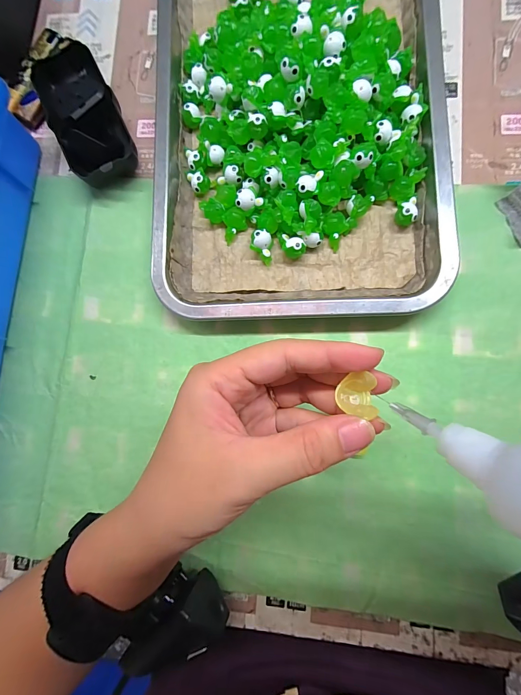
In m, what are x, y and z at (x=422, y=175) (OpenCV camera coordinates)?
(0.114, -0.122, 0.224)

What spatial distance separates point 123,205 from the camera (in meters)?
0.259

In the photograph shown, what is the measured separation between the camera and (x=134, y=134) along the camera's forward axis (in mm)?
263

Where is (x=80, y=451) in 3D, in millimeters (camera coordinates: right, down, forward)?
(-137, 79, 242)

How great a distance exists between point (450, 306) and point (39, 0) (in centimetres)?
43.7

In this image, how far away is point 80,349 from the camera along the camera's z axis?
0.816 ft

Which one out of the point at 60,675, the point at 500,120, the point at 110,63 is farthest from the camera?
the point at 110,63

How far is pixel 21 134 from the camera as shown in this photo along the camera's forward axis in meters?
0.244

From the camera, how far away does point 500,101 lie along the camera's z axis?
9.49 inches

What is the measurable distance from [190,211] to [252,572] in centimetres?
27.0

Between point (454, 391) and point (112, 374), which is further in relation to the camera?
point (112, 374)

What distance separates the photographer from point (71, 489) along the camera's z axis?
24.2cm

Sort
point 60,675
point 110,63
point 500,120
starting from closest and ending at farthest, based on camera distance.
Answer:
point 60,675
point 500,120
point 110,63

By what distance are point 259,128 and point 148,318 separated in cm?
15.9

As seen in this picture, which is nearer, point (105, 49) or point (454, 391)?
point (454, 391)

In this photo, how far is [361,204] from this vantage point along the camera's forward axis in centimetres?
22.2

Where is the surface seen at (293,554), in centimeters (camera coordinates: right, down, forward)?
(2.3, 14.2, 21.9)

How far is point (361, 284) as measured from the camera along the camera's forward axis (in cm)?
23.3

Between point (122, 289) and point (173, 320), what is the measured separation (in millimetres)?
49

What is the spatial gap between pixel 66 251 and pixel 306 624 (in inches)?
12.83

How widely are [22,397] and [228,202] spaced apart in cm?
22.2

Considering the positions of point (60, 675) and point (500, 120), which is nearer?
point (60, 675)

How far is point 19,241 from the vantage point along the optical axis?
257 mm
